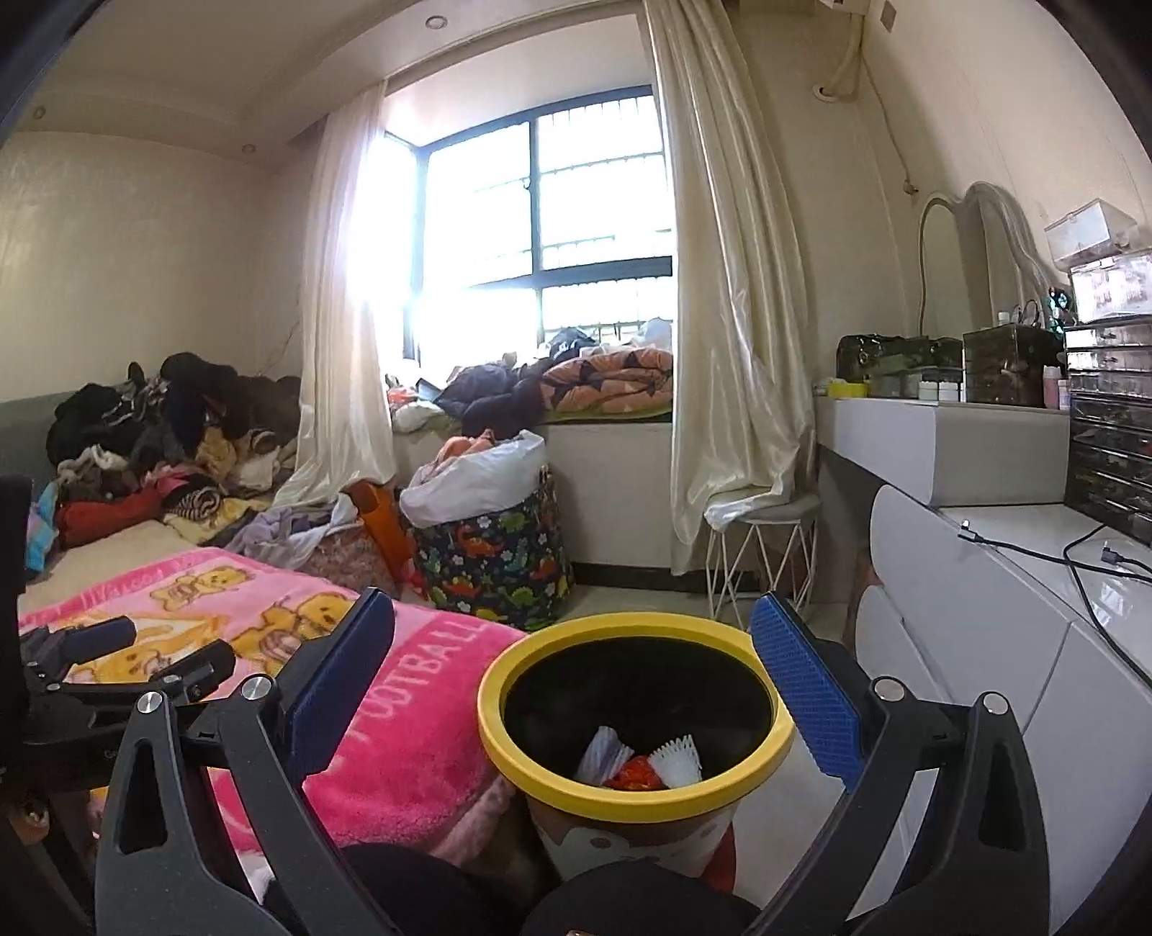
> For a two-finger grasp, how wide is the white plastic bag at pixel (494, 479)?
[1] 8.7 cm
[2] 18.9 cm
2
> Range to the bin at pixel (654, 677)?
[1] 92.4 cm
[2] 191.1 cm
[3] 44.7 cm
3
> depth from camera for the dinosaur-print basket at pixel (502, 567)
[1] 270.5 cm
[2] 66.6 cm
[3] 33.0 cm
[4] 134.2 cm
4
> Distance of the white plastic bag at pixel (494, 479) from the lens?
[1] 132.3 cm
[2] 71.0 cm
1
